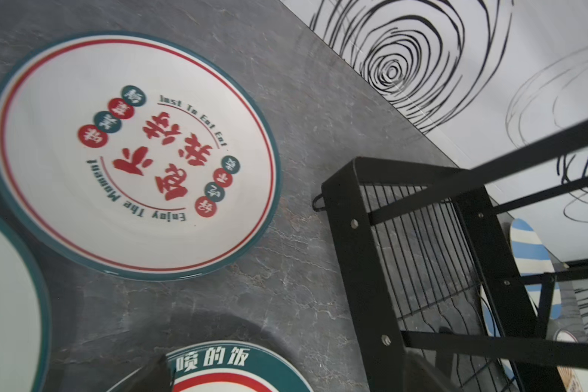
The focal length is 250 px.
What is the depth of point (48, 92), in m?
0.182
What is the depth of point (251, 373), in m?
0.192
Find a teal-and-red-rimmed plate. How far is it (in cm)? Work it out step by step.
Pixel: (135, 156)
Edges: (97, 269), (172, 43)
Apparent size = sqrt((172 - 97)^2 + (269 - 43)^2) = 238 px
Actual size: about 19.6 cm
Distance from the camera = focal length * actual size / apparent size = 250 * 19.6 / 238 = 20.6 cm
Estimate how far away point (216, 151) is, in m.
0.242
